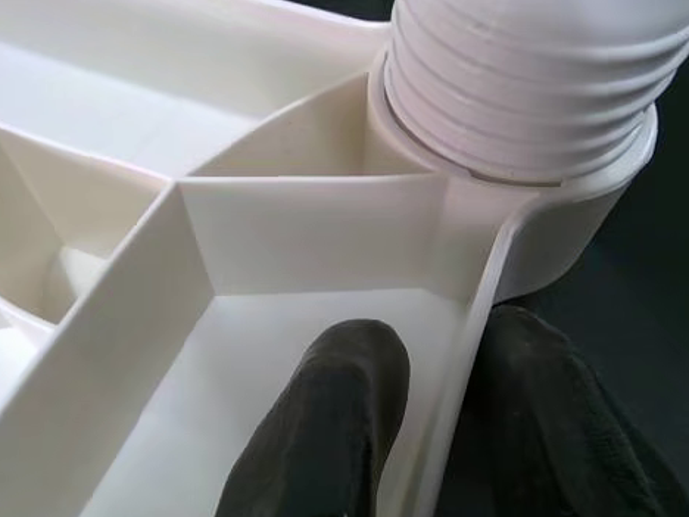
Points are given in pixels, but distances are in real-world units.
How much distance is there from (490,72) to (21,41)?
166 millimetres

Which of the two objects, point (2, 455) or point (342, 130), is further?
point (342, 130)

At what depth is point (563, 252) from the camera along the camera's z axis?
125 millimetres

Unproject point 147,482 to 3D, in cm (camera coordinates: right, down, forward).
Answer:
(-3.8, 4.4, 11.6)

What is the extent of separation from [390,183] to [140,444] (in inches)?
2.82

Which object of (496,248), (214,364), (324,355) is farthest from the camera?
(214,364)

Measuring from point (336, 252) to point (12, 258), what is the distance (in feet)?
0.24

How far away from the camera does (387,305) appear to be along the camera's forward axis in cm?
13.3

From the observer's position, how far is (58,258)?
146mm

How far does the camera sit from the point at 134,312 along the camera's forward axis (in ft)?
0.38

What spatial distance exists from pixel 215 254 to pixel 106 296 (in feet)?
0.09

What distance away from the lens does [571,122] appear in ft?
0.31

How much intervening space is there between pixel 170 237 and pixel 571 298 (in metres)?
0.09

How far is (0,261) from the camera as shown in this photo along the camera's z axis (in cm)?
13.3

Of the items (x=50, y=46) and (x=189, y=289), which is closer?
(x=189, y=289)

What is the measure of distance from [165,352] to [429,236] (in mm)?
61

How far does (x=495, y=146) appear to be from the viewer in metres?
0.10

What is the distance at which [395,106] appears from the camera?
0.369 feet

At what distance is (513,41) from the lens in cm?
8.6

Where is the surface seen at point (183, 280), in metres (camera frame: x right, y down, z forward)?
(-0.034, 0.005, 0.129)

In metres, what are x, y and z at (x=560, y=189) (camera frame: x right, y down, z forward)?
(0.038, -0.012, 0.105)

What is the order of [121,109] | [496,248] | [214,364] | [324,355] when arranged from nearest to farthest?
1. [324,355]
2. [496,248]
3. [214,364]
4. [121,109]
